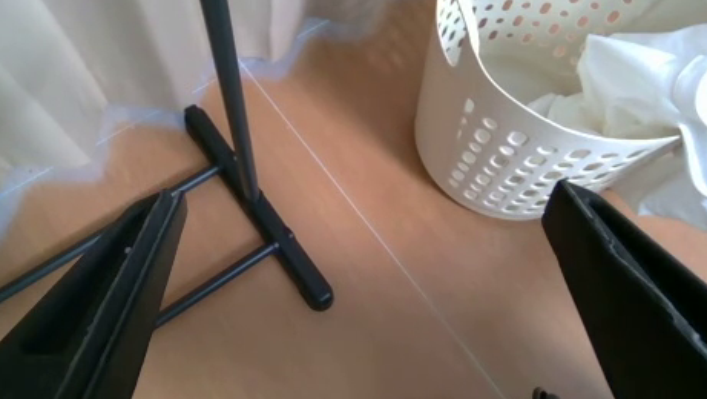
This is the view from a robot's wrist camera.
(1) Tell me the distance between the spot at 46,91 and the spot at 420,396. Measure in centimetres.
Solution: 68.7 centimetres.
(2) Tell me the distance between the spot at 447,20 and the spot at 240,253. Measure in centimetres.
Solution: 48.0 centimetres.
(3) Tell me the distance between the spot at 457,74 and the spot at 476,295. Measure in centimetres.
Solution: 38.3 centimetres.
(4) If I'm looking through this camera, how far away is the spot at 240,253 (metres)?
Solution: 0.812 metres.
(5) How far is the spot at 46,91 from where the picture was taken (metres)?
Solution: 0.664 metres.
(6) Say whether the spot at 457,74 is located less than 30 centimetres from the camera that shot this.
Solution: No.
